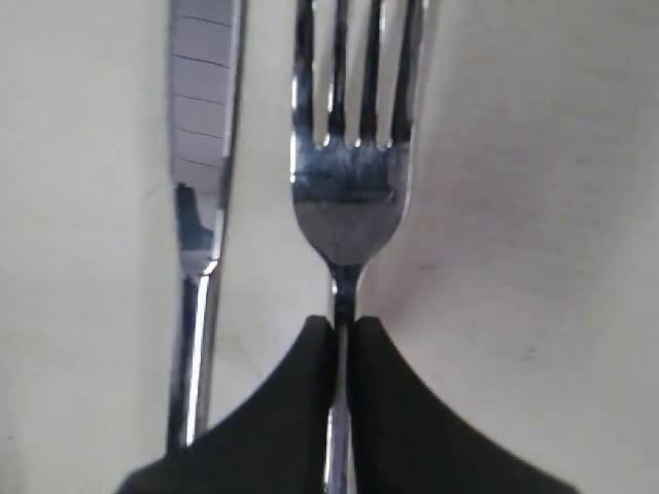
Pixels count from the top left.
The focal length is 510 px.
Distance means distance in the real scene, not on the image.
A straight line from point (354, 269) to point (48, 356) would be 0.112 m long.
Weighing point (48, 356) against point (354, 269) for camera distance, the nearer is point (354, 269).
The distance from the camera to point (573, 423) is 0.131 m.
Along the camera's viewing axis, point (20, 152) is 0.140 m out.
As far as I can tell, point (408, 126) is 0.111 m from the camera.
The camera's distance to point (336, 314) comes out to 0.117 m.
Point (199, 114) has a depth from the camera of 0.126 m.
